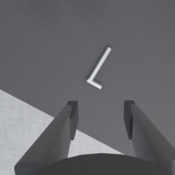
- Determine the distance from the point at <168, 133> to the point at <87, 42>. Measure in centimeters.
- approx. 17.8 cm
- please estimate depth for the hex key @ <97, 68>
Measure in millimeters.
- approx. 236 mm
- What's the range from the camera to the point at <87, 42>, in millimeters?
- approx. 231 mm
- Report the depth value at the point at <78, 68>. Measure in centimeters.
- approx. 24.3 cm
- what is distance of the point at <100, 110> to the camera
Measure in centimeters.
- approx. 26.2 cm
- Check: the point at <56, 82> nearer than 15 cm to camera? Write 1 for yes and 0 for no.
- 0
